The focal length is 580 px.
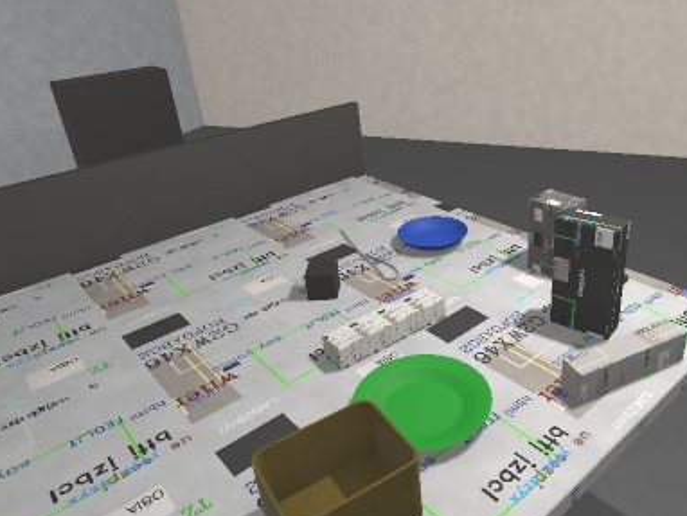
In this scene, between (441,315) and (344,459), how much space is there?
1.046 feet

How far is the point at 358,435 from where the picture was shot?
0.682m

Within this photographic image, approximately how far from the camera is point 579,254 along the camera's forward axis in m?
0.798

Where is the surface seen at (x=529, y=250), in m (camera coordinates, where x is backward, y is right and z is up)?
(-1.019, 0.338, 0.013)

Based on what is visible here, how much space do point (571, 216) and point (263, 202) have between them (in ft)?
2.721

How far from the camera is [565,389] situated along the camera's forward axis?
0.745 meters

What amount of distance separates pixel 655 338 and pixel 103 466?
719 mm

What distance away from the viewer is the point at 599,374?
713mm

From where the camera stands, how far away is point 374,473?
67.4 centimetres

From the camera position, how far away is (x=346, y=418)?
662 mm

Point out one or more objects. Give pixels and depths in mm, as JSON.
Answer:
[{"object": "bin", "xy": [330, 477], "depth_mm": 680}, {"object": "box", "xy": [383, 328], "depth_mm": 867}]

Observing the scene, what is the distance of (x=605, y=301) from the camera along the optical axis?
799 mm

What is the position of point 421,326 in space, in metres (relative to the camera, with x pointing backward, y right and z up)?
(-0.910, 0.125, -0.107)

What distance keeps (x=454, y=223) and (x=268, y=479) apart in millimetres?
705

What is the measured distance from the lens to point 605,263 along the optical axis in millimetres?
775
